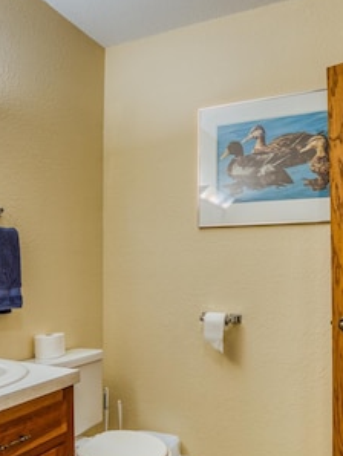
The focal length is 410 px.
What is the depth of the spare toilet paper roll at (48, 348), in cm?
187.7
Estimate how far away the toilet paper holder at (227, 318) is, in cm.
205.1
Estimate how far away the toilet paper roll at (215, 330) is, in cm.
201.0
